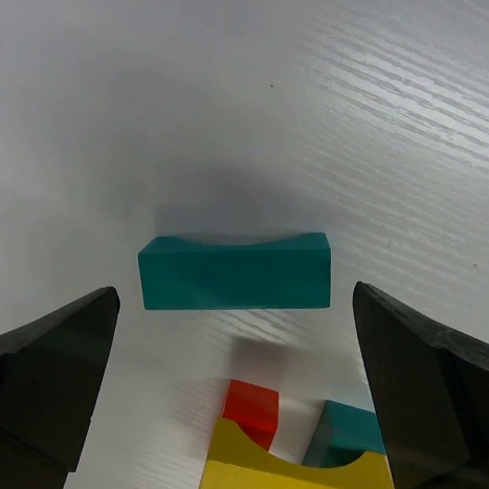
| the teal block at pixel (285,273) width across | 2.5 cm |
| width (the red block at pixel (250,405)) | 2.4 cm |
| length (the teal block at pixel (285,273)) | 7.4 cm |
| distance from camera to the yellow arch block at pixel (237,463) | 15.8 cm |
